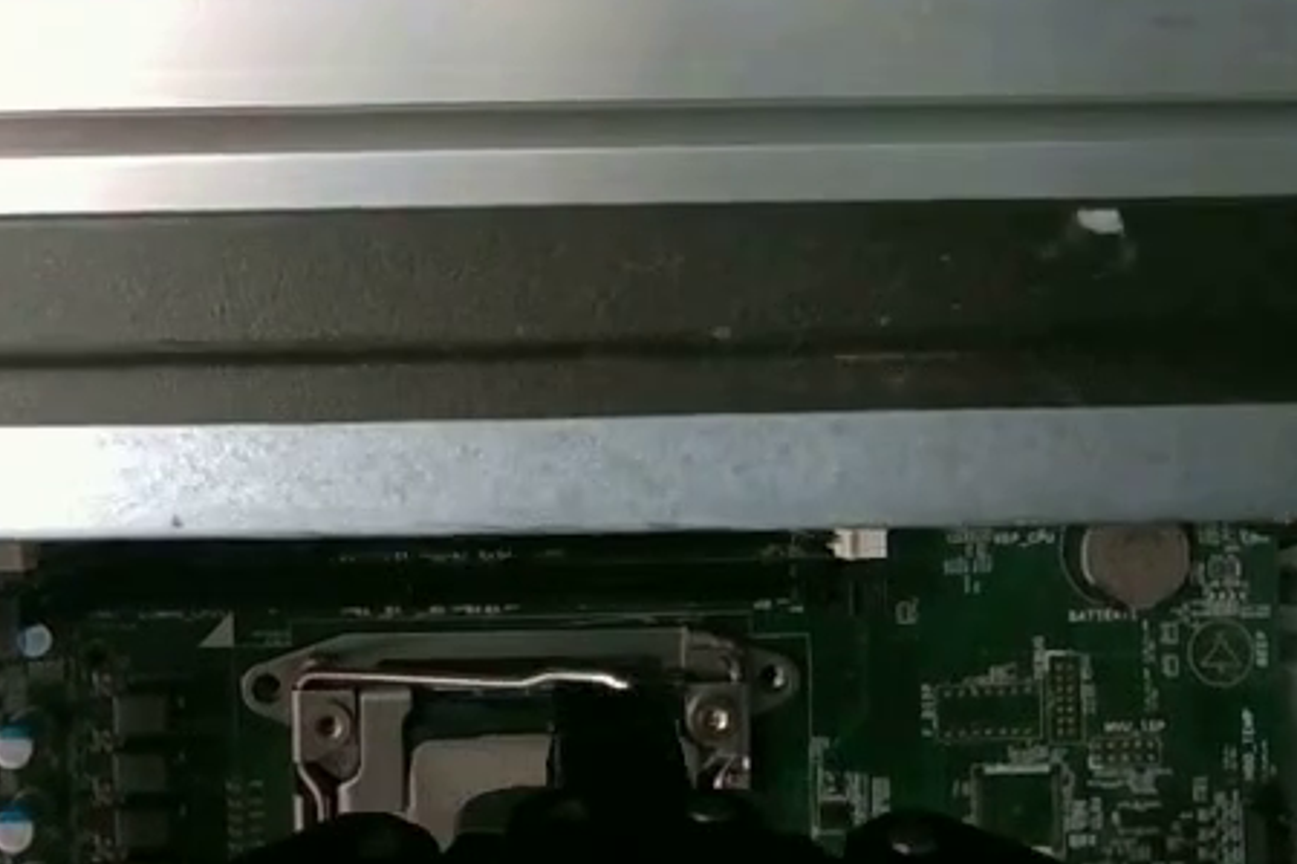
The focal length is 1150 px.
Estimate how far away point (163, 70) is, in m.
0.241
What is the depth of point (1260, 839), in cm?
21.2
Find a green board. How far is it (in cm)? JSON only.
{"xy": [1012, 718], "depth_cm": 21.3}
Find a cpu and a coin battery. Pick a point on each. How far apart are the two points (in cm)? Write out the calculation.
Cpu: at (466, 767), depth ≈ 20.3 cm
Coin battery: at (1130, 564), depth ≈ 20.8 cm
Gap in the image plane ≈ 12.6 cm
Depth gap = 20.8 - 20.3 = 0.5 cm
Total distance = sqrt(gap in the image plane^2 + depth gap^2) = sqrt(12.6^2 + 0.5^2) = 12.6 cm
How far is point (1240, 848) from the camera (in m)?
0.213
